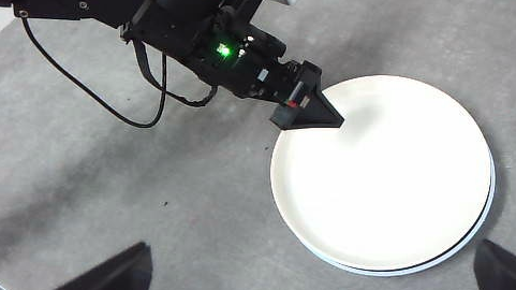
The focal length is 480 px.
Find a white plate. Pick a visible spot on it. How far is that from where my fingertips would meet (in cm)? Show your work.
Where the fingertips would meet: pixel (317, 256), depth ≈ 12.3 cm
White plate: pixel (386, 192), depth ≈ 46.4 cm
Ahead = object depth - fingertip depth = 46.4 - 12.3 = 34.1 cm
Right of the fingertips ≈ 7.0 cm
Down from the fingertips ≈ 2.1 cm
Total distance = sqrt(ahead^2 + right^2 + down^2) = sqrt(34.1^2 + 7.0^2 + 2.1^2) = 34.9 cm
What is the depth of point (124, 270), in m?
0.107
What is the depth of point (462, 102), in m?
0.512
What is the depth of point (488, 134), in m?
0.483
